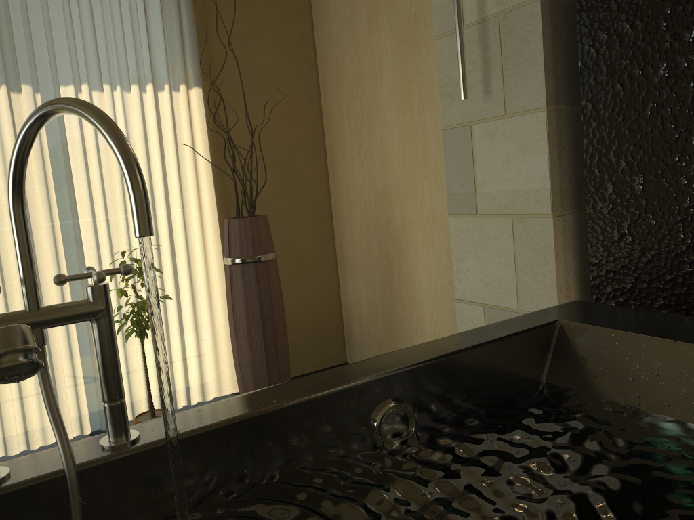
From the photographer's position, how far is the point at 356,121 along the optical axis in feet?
10.4

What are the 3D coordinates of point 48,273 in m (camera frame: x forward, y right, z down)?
(2.71, -1.34, 0.10)

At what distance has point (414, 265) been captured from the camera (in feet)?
9.55

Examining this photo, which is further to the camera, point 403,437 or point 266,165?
point 266,165

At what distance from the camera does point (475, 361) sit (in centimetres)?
114

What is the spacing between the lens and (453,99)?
2.05 metres

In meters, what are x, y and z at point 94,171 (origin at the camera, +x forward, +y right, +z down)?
(2.81, -1.18, -0.37)

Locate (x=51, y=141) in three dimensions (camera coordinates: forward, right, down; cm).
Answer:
(270, -133, -49)

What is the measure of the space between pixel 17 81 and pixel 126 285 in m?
1.06

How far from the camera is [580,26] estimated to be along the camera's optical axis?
1618 mm

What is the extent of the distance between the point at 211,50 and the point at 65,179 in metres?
0.98

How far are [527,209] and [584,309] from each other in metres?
0.57

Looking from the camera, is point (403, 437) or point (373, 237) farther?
point (373, 237)

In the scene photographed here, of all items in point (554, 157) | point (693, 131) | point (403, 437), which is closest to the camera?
point (403, 437)

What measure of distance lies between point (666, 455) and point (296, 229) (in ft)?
8.72

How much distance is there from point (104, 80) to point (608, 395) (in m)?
2.57

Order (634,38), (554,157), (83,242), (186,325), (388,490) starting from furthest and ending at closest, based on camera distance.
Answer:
(186,325) > (83,242) > (554,157) > (634,38) > (388,490)

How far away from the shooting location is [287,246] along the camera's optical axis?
338 cm

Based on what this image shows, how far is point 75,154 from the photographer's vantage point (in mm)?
2758

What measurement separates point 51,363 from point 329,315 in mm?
1485

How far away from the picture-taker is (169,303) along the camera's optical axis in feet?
9.83

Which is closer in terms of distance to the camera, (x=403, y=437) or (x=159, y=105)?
(x=403, y=437)

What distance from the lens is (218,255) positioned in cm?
313
